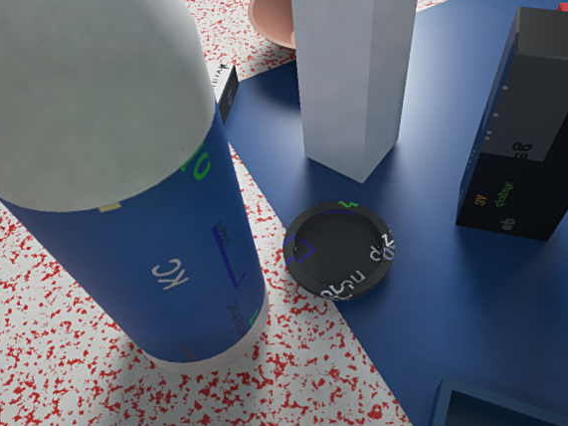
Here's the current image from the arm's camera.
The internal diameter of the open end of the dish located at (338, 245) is 0.041 metres.
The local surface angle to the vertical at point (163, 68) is 24 degrees.
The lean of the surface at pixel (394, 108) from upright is 0 degrees.
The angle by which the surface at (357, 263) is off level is 0 degrees.
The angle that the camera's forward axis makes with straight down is 37 degrees.
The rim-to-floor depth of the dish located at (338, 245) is 0.007 metres.
